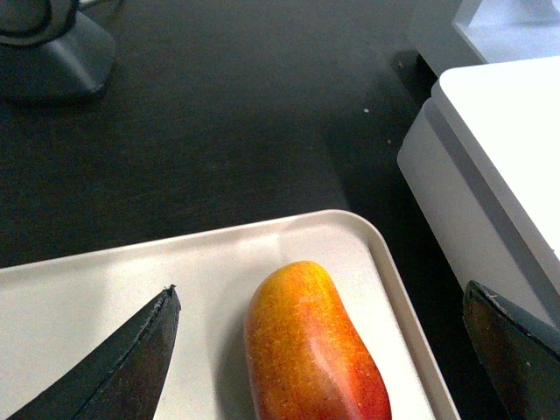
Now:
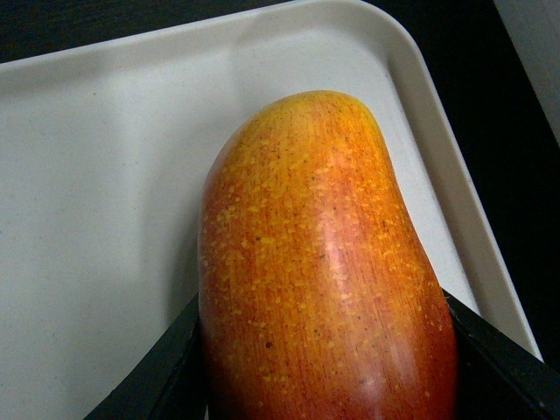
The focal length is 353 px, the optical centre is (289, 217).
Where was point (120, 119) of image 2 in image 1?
[214, 270]
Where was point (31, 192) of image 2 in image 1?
hidden
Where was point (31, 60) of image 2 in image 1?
[173, 238]
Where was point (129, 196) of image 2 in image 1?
[216, 315]
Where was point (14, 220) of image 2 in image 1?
hidden
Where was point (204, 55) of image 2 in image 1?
[264, 237]
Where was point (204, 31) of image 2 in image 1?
[265, 225]
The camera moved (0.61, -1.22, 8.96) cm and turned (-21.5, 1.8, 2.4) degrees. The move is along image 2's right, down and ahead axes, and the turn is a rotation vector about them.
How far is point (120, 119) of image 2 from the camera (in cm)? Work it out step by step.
In image 1: (214, 270)
Lens distortion: small
Without the rotation = (214, 270) rotated by (21.5, -1.8, -2.4) degrees = (201, 139)
Disparity in x = 201 - 120 = 81 px
Pixels from centre = 201 - 289 = -88 px
Depth = (focal length * move right - pixels from centre * move ahead) / disparity = (353 * 0.61 - (-88) * 8.96) / 81 = (215.33 - (-788.48)) / 81 = 1003.81 / 81 = 12.4 cm
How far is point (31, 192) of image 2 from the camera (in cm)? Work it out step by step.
In image 1: hidden, so can't triangulate
Depth by eye ≈ 11.8 cm
